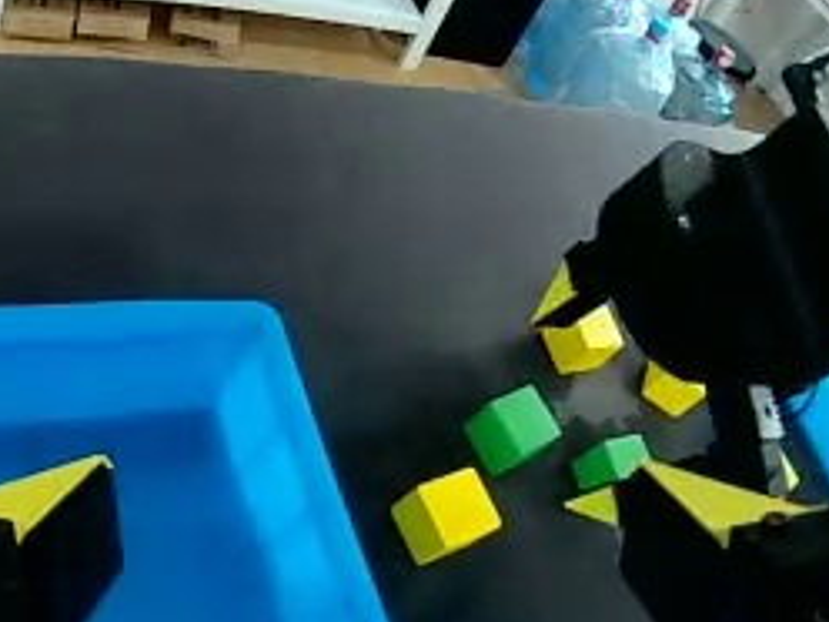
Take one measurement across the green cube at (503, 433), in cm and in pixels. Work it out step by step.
Real size ≈ 4.0 cm
Opposite edges: (475, 448), (550, 410)
Apparent size = √((550 - 475)² + (448 - 410)²) = 84 px
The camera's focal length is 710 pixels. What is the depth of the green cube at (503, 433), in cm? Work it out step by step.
Distance from the camera = focal length · real size / apparent size = 710 · 4.0 / 84 = 33.8 cm
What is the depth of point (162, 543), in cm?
24.1
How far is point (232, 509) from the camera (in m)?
0.261
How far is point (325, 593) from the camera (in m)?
0.212
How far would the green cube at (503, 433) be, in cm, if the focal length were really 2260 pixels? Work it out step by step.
Distance from the camera = focal length · real size / apparent size = 2260 · 4.0 / 84 = 107.6 cm
